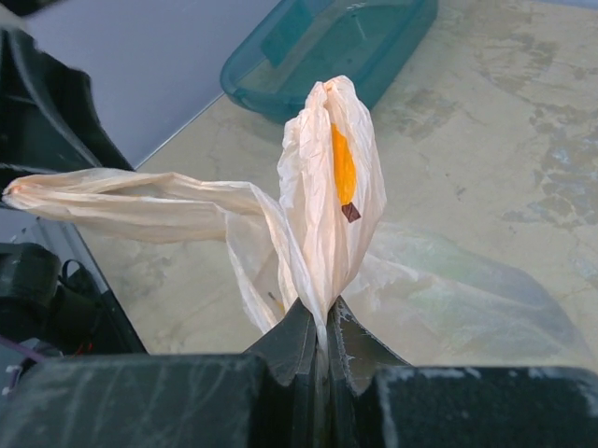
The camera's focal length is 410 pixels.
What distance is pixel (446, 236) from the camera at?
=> about 0.410 m
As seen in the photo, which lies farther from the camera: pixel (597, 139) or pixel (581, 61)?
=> pixel (581, 61)
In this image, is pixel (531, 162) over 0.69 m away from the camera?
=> no
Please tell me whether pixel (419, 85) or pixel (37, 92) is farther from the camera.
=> pixel (419, 85)
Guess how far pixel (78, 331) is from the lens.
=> about 0.495 m
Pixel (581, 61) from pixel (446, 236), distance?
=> about 0.290 m
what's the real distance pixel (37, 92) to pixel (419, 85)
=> about 0.458 m
